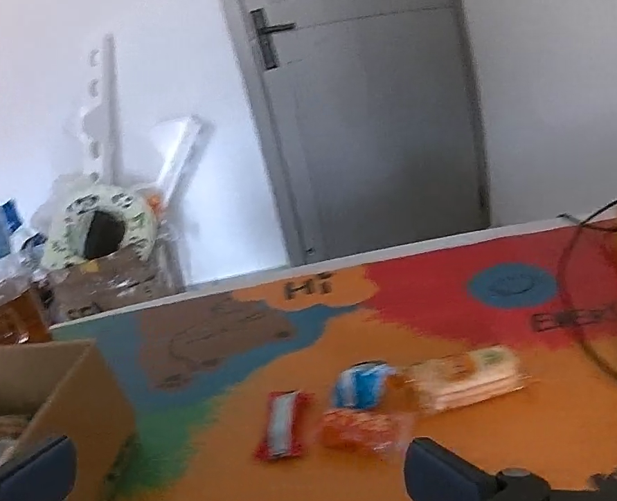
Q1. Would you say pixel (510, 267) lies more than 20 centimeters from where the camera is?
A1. Yes.

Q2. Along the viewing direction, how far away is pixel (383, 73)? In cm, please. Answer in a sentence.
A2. Pixel (383, 73) has a depth from the camera of 187.3 centimeters.

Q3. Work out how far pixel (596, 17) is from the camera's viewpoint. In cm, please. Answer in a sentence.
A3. From the viewpoint of this photo, pixel (596, 17) is 97.8 centimeters away.

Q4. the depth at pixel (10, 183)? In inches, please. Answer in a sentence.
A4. The z-distance from the camera to pixel (10, 183) is 74.6 inches.

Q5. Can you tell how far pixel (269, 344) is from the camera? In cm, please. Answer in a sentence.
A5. The z-distance from the camera to pixel (269, 344) is 47.9 centimeters.

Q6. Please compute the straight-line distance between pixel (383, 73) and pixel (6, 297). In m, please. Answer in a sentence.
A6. Taking depth into account, pixel (383, 73) and pixel (6, 297) are 1.680 meters apart.

